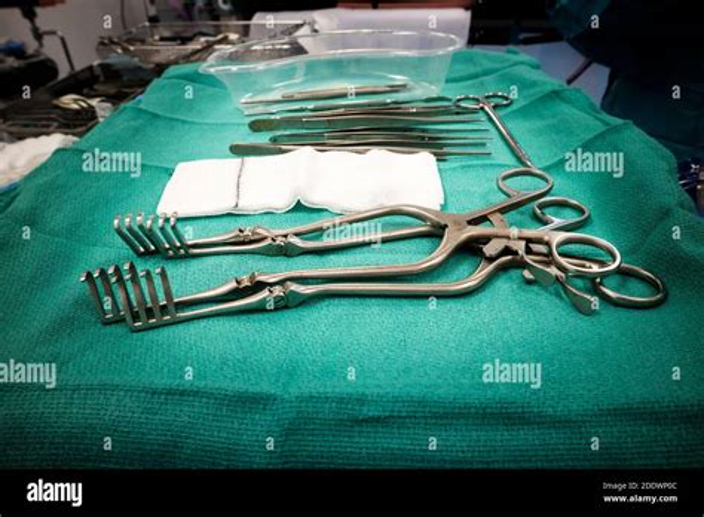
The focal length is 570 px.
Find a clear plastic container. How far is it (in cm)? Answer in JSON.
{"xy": [334, 69], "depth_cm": 47.3}
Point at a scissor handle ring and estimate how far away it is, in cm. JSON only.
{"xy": [633, 299], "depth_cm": 24.7}
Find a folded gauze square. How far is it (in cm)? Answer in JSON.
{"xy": [303, 183], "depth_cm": 32.7}
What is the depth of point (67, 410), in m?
0.221
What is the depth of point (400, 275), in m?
0.264
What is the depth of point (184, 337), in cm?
24.6
